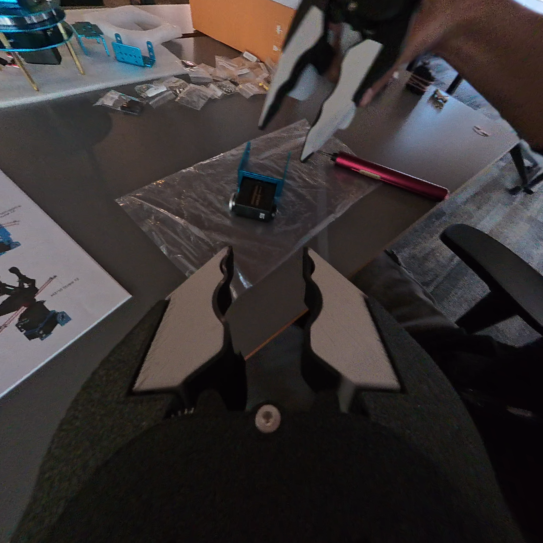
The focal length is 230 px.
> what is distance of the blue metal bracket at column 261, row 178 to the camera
26.2 cm.
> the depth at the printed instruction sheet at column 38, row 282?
19.4 cm.
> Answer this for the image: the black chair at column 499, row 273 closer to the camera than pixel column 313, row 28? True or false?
False.
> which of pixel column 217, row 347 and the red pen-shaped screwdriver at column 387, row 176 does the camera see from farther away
The red pen-shaped screwdriver at column 387, row 176.
